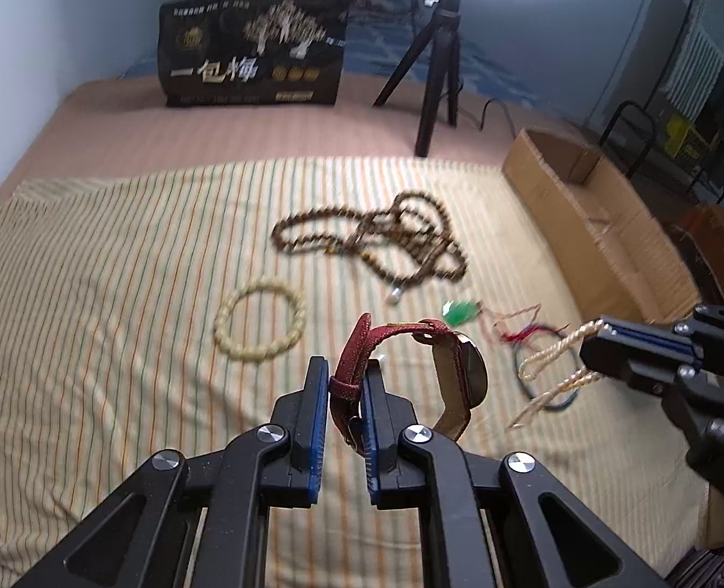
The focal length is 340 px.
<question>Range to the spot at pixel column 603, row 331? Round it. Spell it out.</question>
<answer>Eleven centimetres</answer>
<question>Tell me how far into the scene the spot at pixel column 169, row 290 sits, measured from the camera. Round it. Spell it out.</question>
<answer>Twenty-one centimetres</answer>
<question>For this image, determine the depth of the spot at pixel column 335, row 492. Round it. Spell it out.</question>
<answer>Sixteen centimetres</answer>
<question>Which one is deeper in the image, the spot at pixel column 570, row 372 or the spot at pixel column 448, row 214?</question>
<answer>The spot at pixel column 448, row 214</answer>
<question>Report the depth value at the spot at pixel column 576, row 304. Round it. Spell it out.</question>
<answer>Twenty-seven centimetres</answer>
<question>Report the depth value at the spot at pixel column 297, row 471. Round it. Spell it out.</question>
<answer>Seven centimetres</answer>
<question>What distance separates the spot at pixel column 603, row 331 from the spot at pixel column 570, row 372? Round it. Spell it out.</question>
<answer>Fifteen centimetres</answer>
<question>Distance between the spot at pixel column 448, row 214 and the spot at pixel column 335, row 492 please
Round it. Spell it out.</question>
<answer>Twenty-five centimetres</answer>
